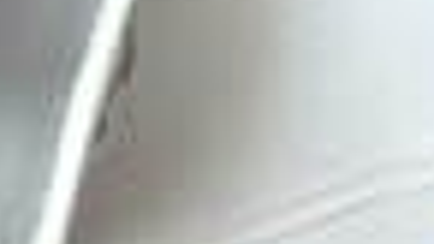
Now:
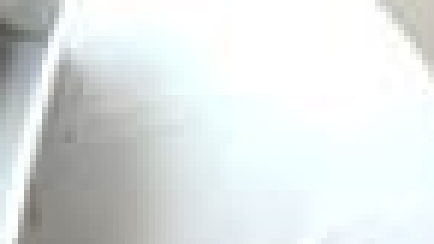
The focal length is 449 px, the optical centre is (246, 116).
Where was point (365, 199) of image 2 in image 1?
out of view
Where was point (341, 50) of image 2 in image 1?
out of view
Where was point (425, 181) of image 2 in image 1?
out of view
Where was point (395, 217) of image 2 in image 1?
out of view
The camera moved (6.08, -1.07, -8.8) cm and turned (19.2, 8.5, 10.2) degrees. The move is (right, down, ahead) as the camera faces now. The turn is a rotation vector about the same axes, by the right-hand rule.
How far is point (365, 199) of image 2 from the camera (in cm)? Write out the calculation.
Match in image 1: out of view, so can't triangulate
Estimated depth ≈ 53.9 cm
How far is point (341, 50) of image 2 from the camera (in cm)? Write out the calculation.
Match in image 1: out of view, so can't triangulate
Estimated depth ≈ 57.0 cm
